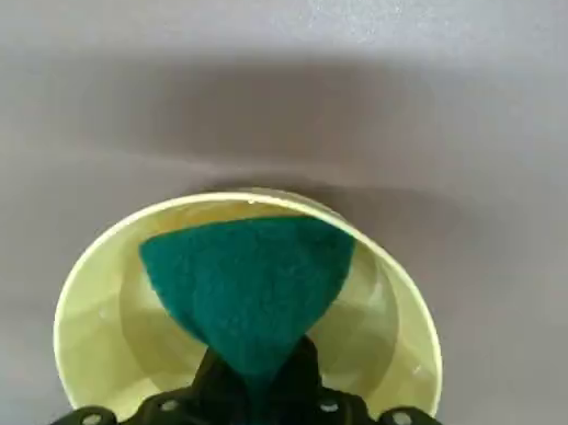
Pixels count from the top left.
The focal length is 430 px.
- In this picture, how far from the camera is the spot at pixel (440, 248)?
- Roughly 15.5 cm.
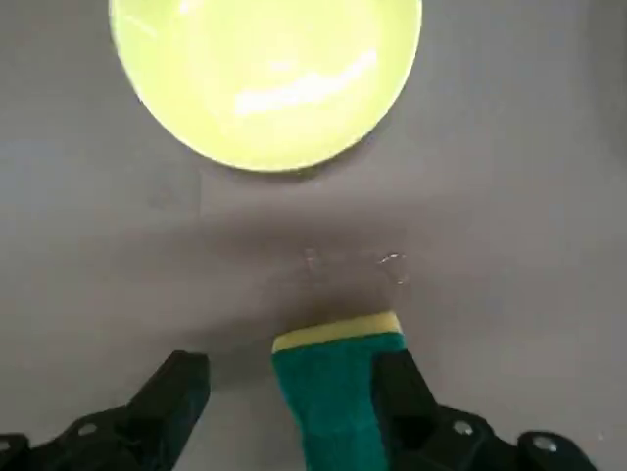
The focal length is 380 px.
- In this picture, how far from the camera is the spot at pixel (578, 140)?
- Roughly 19.6 cm.
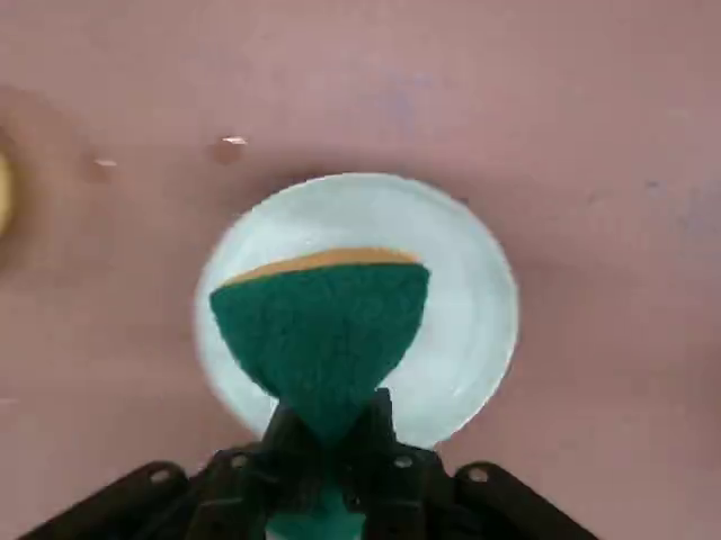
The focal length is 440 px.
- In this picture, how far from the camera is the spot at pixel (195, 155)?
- Roughly 23.8 cm.
